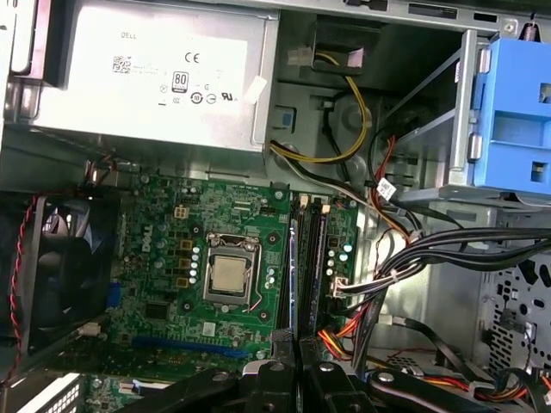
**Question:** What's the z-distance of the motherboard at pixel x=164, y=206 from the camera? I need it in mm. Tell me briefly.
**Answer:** Roughly 332 mm.

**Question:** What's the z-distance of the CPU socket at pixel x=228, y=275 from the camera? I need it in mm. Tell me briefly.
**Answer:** Roughly 326 mm.

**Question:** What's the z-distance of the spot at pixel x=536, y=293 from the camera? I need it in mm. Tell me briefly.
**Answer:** Roughly 291 mm.

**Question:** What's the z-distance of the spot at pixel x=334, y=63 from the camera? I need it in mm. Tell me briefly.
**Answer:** Roughly 200 mm.

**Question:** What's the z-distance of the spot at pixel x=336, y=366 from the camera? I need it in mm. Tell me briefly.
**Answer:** Roughly 111 mm.

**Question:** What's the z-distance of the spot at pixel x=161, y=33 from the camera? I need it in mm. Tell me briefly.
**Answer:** Roughly 192 mm.

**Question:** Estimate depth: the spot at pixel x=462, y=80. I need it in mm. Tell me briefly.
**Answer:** Approximately 187 mm.

